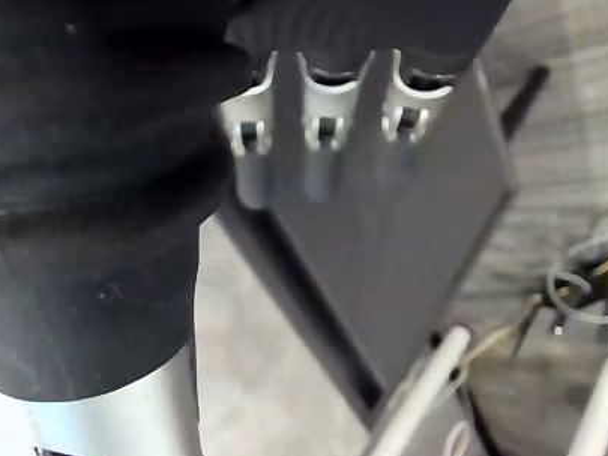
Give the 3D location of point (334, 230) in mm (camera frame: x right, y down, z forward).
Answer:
(22, 2, 323)

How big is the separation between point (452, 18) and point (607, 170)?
0.754 meters

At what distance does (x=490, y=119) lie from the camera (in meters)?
0.479

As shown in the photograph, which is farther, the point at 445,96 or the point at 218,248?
the point at 218,248

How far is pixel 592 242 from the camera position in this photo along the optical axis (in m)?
0.769

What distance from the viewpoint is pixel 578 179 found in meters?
0.715

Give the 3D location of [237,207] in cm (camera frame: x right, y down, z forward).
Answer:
(-3.9, -1.2, 26.7)

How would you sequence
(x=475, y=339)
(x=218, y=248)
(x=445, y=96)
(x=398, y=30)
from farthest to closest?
(x=475, y=339) > (x=218, y=248) > (x=445, y=96) > (x=398, y=30)

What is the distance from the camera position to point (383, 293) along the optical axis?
0.365 meters

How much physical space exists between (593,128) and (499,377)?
2.525 feet

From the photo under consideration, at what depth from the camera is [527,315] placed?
898 millimetres

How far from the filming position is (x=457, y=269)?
0.442m

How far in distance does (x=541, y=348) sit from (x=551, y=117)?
22.76 inches

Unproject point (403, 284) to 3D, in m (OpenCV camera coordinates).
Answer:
(0.086, 0.049, 0.383)

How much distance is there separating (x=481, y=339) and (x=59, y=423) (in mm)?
1184

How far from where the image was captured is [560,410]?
111.6cm

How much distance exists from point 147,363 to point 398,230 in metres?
0.323

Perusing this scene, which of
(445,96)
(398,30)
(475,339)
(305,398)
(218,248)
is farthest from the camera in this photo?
(475,339)

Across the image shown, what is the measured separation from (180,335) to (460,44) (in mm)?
69

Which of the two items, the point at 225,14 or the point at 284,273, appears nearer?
the point at 225,14

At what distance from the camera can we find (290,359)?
302mm

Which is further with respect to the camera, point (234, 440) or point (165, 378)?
point (234, 440)

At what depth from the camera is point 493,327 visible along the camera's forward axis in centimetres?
106.4
